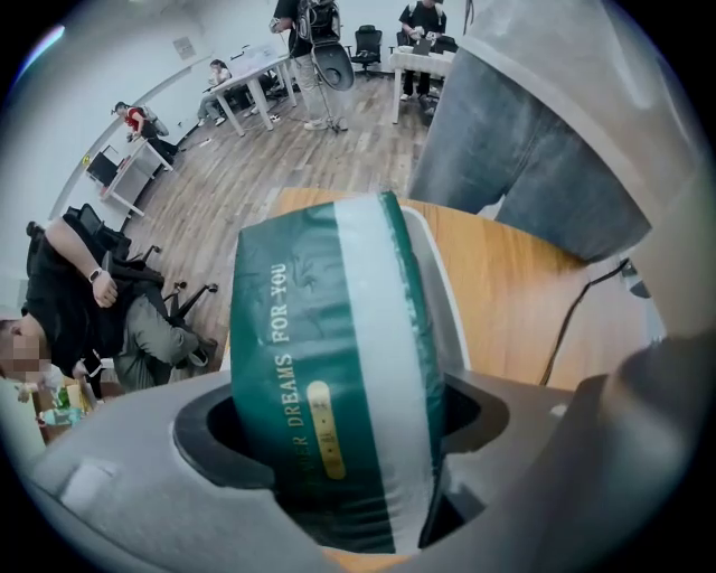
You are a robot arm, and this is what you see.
[INFO] the surface at <335, 236> distance from lens: 0.076 m
[INFO] the surface at <207, 252> distance from lens: 1.103 m
[INFO] the surface at <421, 206> distance from lens: 0.171 m
